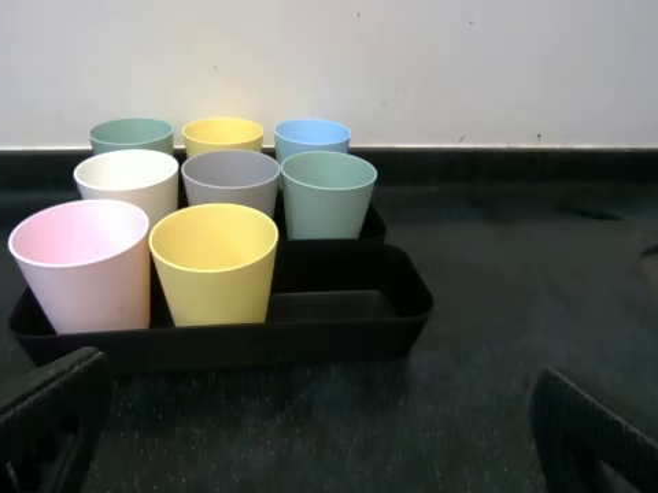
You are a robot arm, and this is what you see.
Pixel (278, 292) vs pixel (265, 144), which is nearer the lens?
pixel (278, 292)

